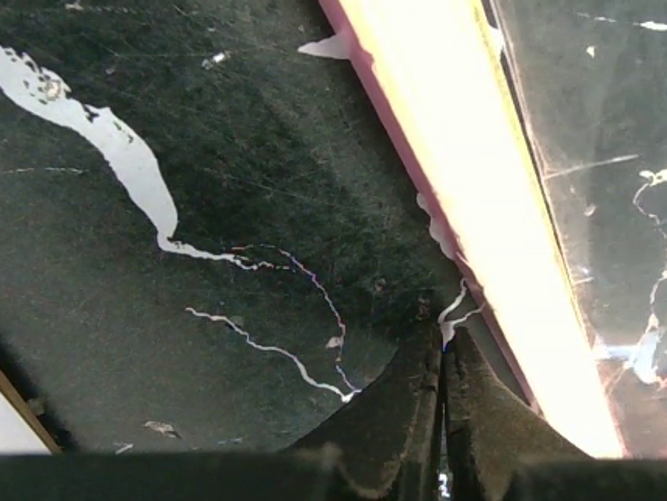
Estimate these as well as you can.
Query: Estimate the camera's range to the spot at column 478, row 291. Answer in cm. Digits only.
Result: 11.9
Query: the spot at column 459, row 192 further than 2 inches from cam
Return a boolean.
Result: true
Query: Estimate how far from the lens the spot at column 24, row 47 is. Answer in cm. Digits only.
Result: 8.6
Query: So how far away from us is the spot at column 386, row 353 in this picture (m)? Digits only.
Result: 0.148
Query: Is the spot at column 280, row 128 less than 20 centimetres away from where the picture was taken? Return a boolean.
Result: true
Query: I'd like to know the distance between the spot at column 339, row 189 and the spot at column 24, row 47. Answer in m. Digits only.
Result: 0.049
